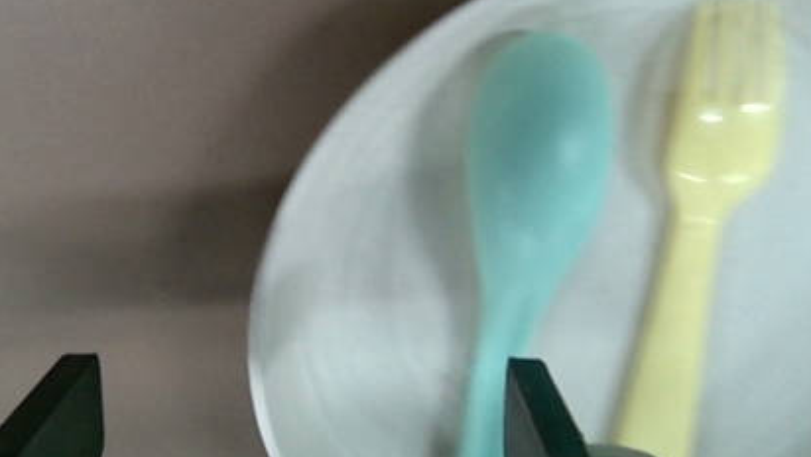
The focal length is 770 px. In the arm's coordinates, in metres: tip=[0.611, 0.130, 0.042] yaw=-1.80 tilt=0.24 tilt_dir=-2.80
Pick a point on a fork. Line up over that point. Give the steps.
Fork: pixel (731, 91)
Where the gripper would land: (291, 317)
Offset right in the picture ≈ 0.116 m
Offset up in the picture ≈ 0.057 m
Picture right, in the arm's axes = (cos(yaw), sin(yaw)) = (cos(-1.80), sin(-1.80)) = (-0.227, -0.974)
Picture up, in the arm's axes = (-sin(yaw), cos(yaw)) = (0.974, -0.227)
Move = offset right · picture right + offset up · picture up = 0.116 · (-0.227, -0.974) + 0.057 · (0.974, -0.227) = (0.029, -0.126) m
Goal = tip + move = (0.611, 0.130) + (0.029, -0.126) = (0.640, 0.004) m
Length of the move = √(0.029² + (-0.126)²) = 0.129 m
Lined up to begin with (within 0.02 m)? 0.129 ≥ 0.02, so no
